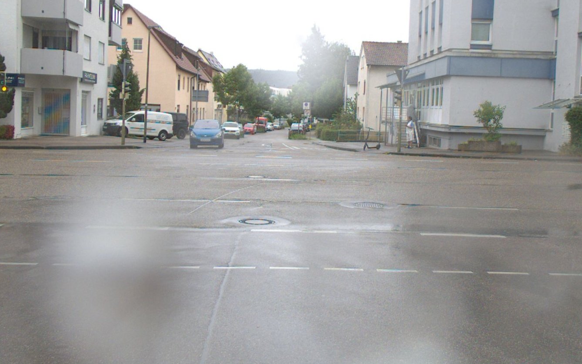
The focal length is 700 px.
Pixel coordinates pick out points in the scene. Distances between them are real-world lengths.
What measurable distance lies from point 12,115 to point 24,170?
14.3 metres

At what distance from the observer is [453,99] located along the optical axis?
37.3 metres

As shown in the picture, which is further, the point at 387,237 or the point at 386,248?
the point at 387,237

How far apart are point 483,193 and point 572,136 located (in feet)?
50.7

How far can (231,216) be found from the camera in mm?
13968

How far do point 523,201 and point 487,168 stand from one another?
822 centimetres

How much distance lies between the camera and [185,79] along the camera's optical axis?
72.1 metres

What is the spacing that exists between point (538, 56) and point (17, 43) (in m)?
26.7

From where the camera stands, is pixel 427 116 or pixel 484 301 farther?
pixel 427 116

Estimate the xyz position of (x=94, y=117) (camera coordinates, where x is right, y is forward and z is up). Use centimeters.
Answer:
(-1232, 4387, 385)

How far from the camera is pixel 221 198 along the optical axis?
1642cm

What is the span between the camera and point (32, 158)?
25.2 metres

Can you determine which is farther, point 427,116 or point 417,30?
point 417,30

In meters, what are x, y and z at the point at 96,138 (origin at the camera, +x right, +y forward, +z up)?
(-11.24, 40.44, 2.41)

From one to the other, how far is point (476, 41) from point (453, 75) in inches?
84.8

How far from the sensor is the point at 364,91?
76.5 meters

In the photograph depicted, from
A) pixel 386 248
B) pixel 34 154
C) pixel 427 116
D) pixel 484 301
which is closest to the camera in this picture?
pixel 484 301

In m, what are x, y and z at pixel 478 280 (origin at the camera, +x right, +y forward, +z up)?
(2.22, 8.39, -1.11)

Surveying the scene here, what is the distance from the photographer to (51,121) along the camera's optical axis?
39372mm

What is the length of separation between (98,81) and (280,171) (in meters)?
25.8

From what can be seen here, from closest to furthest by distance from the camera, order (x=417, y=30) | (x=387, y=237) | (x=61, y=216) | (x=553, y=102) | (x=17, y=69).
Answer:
(x=387, y=237) < (x=61, y=216) < (x=17, y=69) < (x=553, y=102) < (x=417, y=30)

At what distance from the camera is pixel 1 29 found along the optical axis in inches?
1351

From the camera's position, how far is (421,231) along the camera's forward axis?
41.2ft
